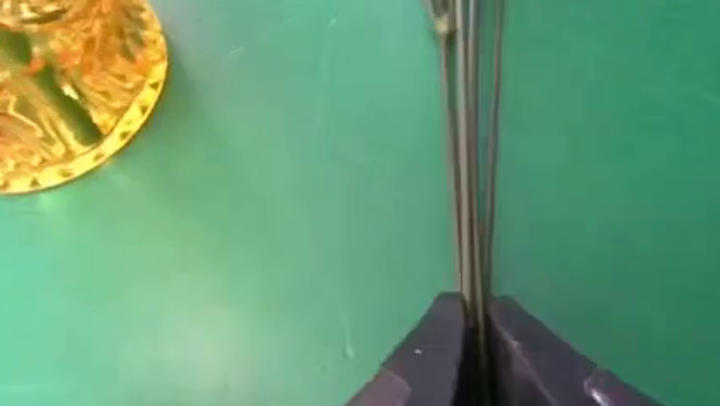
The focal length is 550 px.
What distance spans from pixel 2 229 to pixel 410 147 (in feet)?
0.31

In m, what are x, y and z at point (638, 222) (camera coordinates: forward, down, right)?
(0.116, 0.004, 0.062)

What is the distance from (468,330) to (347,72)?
0.08 meters

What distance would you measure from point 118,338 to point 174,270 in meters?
0.02

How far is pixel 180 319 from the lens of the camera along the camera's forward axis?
0.12m

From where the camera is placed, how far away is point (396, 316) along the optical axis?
0.12 m

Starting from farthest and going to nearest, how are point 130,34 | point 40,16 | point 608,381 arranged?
point 130,34 > point 40,16 > point 608,381

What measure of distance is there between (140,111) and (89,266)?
0.124ft

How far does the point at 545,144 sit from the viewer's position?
126mm

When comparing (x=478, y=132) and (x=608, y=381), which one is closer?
(x=608, y=381)

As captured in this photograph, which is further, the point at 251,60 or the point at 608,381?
the point at 251,60

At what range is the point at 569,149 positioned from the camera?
0.408 feet

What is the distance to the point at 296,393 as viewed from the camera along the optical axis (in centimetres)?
11.2

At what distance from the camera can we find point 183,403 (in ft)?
0.38

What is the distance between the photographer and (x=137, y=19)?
136mm

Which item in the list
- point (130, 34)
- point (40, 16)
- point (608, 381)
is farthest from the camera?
point (130, 34)

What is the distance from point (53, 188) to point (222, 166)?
0.04 metres

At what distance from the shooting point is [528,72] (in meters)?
0.13

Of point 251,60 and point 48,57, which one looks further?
point 251,60

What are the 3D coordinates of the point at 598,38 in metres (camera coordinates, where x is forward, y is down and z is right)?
(0.135, -0.042, 0.060)

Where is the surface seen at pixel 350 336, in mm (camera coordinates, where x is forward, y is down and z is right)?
(115, 28, -2)

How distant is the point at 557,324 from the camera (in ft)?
0.36

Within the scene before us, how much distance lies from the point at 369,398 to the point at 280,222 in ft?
0.22
